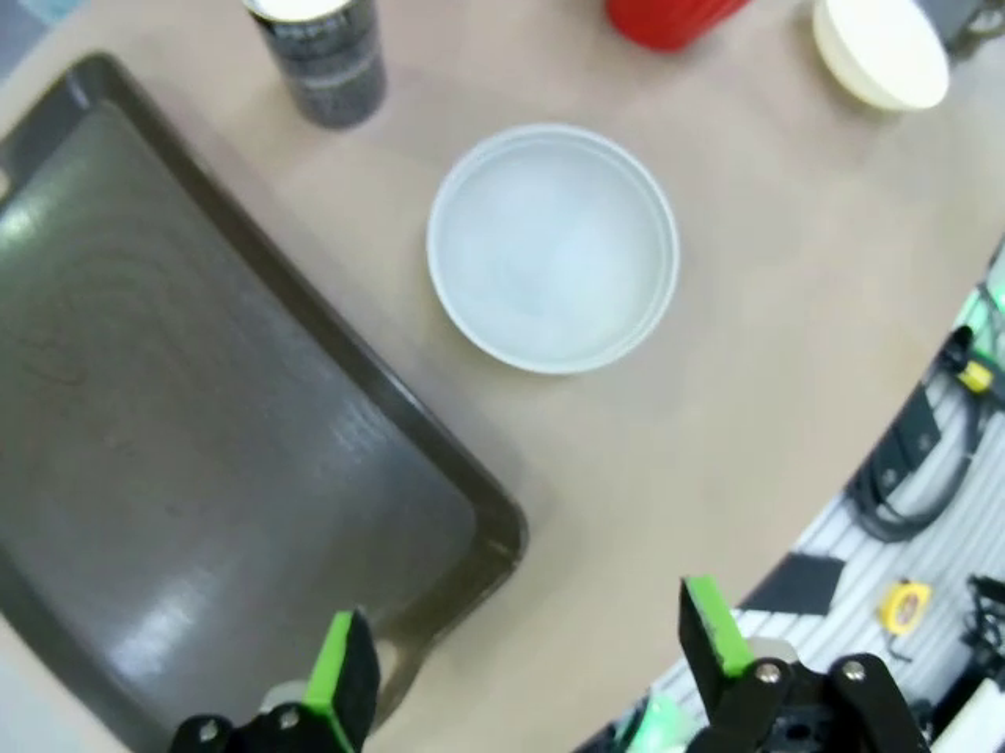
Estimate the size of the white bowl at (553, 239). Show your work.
Real span ≈ 11.9 cm
Edges: (552, 124), (552, 374)
Span in the image = 374 - 124 = 250 px
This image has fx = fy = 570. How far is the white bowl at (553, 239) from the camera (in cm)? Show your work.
Depth = focal length * real span / span in the image = 570 * 11.9 / 250 = 27.1 cm
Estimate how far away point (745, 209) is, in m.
0.325
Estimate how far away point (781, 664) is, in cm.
8.7
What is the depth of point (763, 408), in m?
0.335
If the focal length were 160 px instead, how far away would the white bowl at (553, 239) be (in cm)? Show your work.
Depth = focal length * real span / span in the image = 160 * 11.9 / 250 = 7.6 cm
